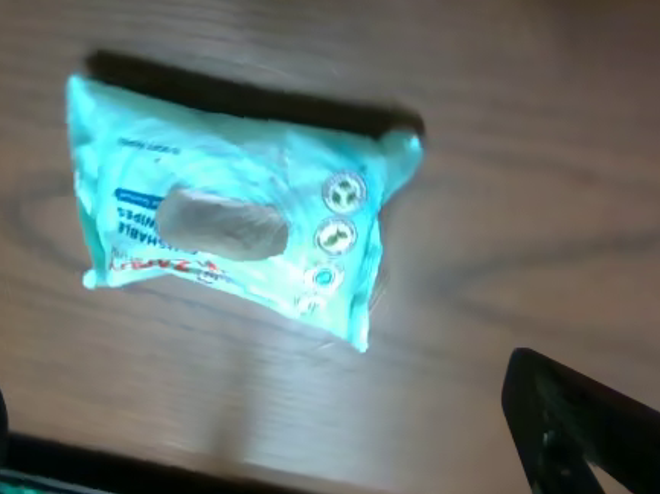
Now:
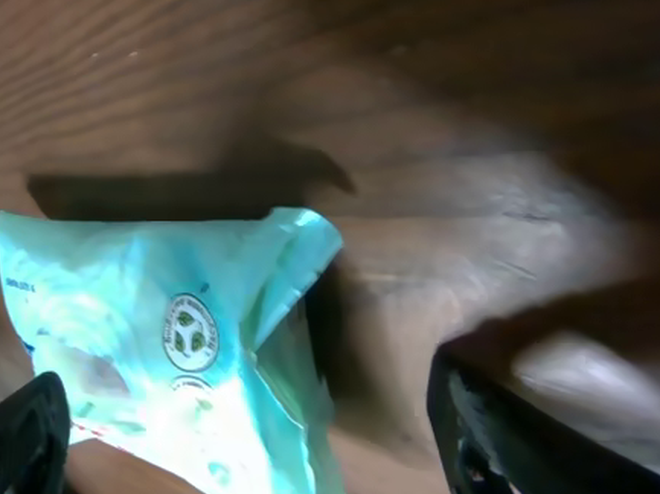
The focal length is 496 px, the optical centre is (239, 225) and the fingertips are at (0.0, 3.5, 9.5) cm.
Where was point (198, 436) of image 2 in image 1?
[325, 254]
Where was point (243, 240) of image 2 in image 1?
[381, 145]
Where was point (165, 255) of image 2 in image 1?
[322, 145]
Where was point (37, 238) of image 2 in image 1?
[164, 111]
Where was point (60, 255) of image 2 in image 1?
[209, 130]
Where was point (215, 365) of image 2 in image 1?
[361, 212]
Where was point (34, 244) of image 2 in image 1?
[165, 116]
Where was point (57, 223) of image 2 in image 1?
[164, 102]
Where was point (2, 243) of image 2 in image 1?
[108, 108]
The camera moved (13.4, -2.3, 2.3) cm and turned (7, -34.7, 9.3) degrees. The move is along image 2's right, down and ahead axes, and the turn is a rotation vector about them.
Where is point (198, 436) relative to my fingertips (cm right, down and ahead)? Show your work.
Same point in image 1: (325, 254)
Lens distortion: small
With the camera's turn undone = (325, 254) rotated by (-7, 34.7, -9.3) degrees = (744, 289)
Disparity in x = 744 − 198 = 546 px
Pixels from centre = 744 − 239 = 505 px
Depth = (focal length × move right − pixels from centre × move ahead) ÷ disparity = (496 × 13.4 − 505 × 2.3) ÷ 546 = (6646.4 − 1161.5) ÷ 546 = 5484.9 ÷ 546 = 10.0 cm
Right of the camera = (x − centre x) × depth ÷ focal length = (198 − 239) × 10.0 ÷ 496 = -0.8 cm
Down from the camera = (y − centre y) × depth ÷ focal length = (436 − 225) × 10.0 ÷ 496 = 4.3 cm
Offset = (right, down, depth) − fingertips = (-0.8, 4.3, 10.0) − (0.0, 3.5, 9.5) = (-0.8, 0.8, 0.5) cm
Would closing now pinch that exact spot? maybe
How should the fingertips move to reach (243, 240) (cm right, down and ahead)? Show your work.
Same point in image 1: (381, 145)
Lens distortion: small
With the camera's turn undone = (381, 145) rotated by (-7, 34.7, -9.3) degrees = (812, 120)
Disparity in x = 812 − 243 = 569 px
Pixels from centre = 812 − 239 = 573 px
Depth = (focal length × move right − pixels from centre × move ahead) ÷ disparity = (496 × 13.4 − 573 × 2.3) ÷ 569 = (6646.4 − 1317.9) ÷ 569 = 5328.5 ÷ 569 = 9.4 cm
Right of the camera = (x − centre x) × depth ÷ focal length = (243 − 239) × 9.4 ÷ 496 = 0.1 cm
Down from the camera = (y − centre y) × depth ÷ focal length = (240 − 225) × 9.4 ÷ 496 = 0.3 cm
Offset = (right, down, depth) − fingertips = (0.1, 0.3, 9.4) − (0.0, 3.5, 9.5) = (0.1, -3.2, -0.1) cm
Would closing now pinch that exact spot? no
